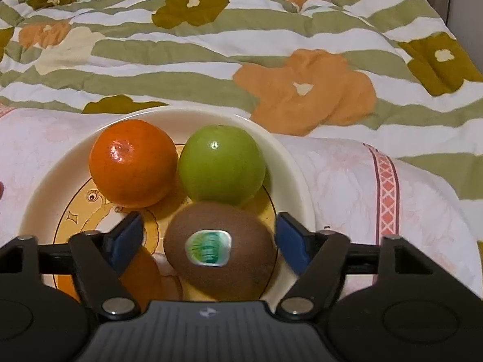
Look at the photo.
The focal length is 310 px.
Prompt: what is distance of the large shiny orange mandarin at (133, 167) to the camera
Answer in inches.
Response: 7.4

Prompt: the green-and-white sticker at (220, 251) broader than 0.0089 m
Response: Yes.

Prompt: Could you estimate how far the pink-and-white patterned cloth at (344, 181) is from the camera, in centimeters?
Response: 20.3

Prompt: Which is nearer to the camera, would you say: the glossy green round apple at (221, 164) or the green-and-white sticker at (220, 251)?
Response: green-and-white sticker

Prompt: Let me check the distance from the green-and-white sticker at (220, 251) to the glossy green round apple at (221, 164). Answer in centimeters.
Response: 6.0

